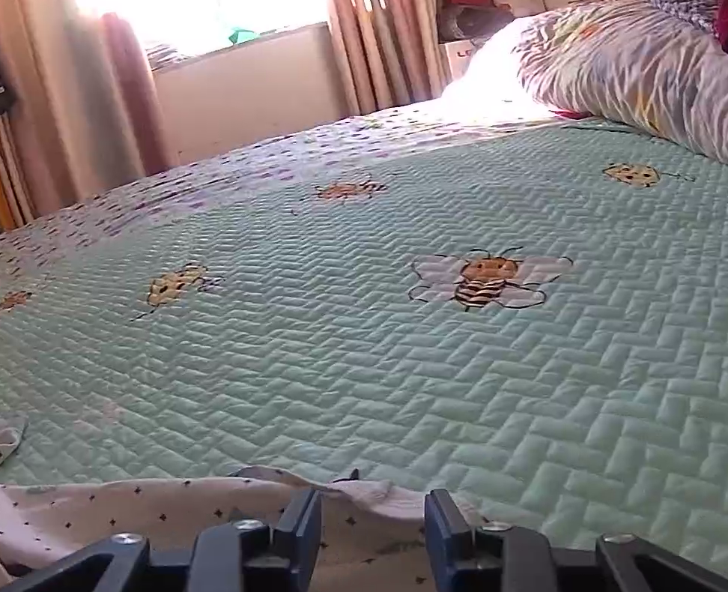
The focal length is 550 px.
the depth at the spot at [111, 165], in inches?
90.6 inches

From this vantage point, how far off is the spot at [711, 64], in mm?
612 millimeters

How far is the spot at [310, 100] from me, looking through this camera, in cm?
251.3 centimeters

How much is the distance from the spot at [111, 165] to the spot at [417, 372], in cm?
236.4 centimeters

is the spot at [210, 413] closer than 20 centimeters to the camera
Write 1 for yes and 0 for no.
0

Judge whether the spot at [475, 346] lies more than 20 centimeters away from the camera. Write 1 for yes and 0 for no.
1

